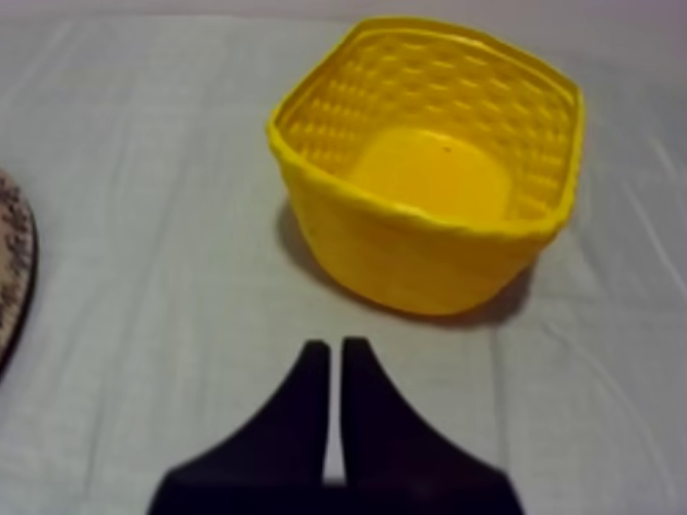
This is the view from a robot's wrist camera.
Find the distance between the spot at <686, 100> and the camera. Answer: 58.4 centimeters
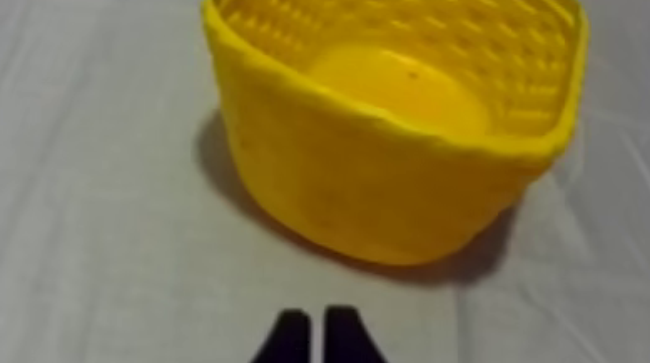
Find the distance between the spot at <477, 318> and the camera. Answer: 32.5 centimeters
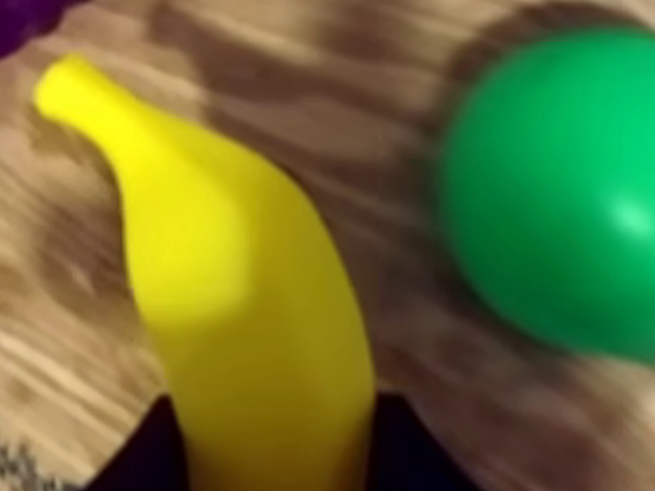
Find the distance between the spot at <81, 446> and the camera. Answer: 21.6 centimeters
